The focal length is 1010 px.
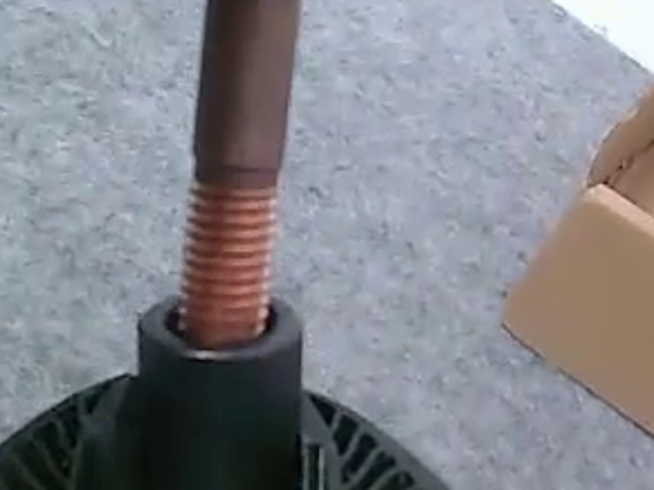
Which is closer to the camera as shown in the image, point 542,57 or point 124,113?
point 124,113

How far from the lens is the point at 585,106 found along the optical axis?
1.557 ft

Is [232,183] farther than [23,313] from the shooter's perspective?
No

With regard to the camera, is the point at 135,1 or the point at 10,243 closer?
the point at 10,243

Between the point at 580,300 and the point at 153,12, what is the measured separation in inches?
8.29

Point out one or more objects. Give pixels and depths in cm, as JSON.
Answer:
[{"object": "sleeve", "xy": [216, 428], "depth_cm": 11.4}]

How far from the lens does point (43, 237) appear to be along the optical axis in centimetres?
32.1

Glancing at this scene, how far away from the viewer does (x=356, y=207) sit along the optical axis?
1.238ft

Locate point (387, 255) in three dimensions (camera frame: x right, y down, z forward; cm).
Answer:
(2.2, 0.4, 36.6)

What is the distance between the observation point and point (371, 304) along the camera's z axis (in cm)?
34.7

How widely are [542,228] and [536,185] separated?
0.082 feet

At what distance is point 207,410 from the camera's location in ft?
0.372

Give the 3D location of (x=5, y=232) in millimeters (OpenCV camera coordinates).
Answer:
(-102, -4, 318)

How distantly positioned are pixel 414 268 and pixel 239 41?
0.268m

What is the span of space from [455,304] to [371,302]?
3.2 cm

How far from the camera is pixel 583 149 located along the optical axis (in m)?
0.451

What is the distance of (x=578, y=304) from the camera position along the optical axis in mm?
337

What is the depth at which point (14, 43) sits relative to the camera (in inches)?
14.89
